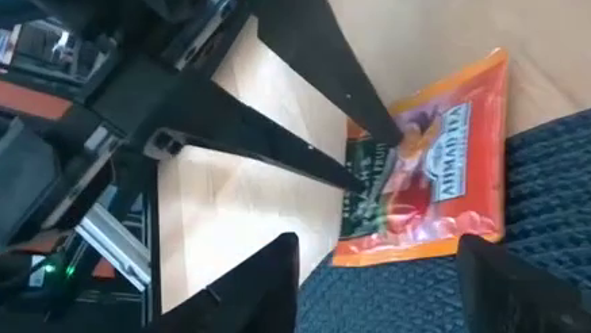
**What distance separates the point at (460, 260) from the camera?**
11.1 cm.

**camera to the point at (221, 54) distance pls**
34.4 cm.

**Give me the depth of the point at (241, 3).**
16.3 cm.

